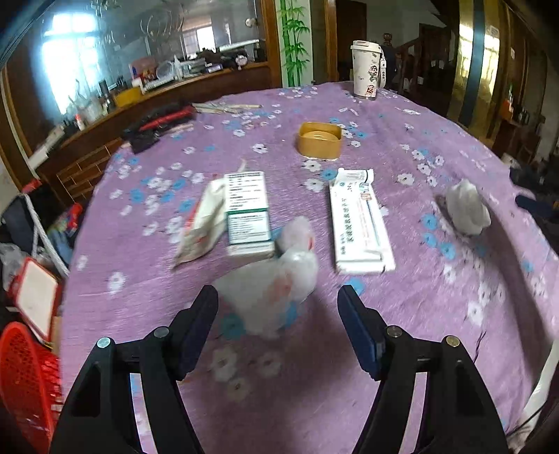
Q: Find a flattened white paper packet. Give the pixel, then the depth in centimeters. Answer 'NOT_FOUND' if you can't see it.
A: <203, 224>, 15.8 cm
Q: the depth at the mustard-yellow rounded container located at <320, 140>? Answer 'NOT_FOUND' if you can't see it.
A: 27.4 cm
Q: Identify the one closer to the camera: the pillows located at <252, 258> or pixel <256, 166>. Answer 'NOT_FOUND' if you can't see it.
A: NOT_FOUND
Q: Can the camera see the white-and-green medicine box right now? Reply YES or NO.
A: YES
